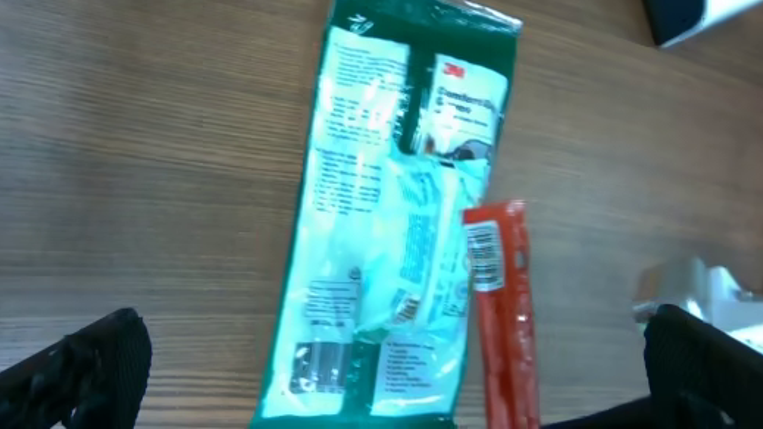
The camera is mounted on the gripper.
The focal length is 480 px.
Prompt: If you rotated this photo by 180 degrees, would the green packet at column 397, row 194 be the higher of the two, compared with the red packet at column 504, row 326?
Response: no

Prompt: If you stood in front of the camera facing into its lens, which hand would be on the side of the red packet at column 504, row 326: right or left?
Response: left

